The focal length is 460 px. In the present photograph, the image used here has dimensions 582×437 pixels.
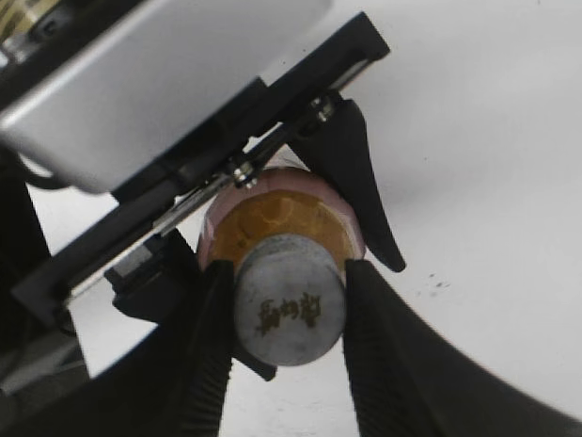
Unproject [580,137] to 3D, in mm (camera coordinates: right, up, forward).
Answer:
(211, 59, 334)

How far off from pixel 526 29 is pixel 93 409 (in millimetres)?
353

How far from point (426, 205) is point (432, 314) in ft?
0.27

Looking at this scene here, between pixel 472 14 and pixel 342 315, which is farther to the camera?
pixel 472 14

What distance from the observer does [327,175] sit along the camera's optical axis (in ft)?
0.55

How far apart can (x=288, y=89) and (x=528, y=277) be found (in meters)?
0.28

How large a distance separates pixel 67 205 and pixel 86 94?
0.27 m

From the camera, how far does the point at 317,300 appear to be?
113mm

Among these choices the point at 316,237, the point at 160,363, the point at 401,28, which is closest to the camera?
the point at 160,363

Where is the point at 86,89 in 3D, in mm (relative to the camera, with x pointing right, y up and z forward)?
(-32, 21, 73)

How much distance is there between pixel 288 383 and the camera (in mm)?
347

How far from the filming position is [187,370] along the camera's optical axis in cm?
7.3

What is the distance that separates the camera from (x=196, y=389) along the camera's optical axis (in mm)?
76

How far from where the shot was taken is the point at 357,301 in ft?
0.33

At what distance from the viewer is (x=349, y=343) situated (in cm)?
11.0

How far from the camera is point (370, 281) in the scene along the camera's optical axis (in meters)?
0.10

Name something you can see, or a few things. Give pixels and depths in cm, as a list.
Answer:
- cap (290, 316): 11.3 cm

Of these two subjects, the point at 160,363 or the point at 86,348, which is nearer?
the point at 160,363
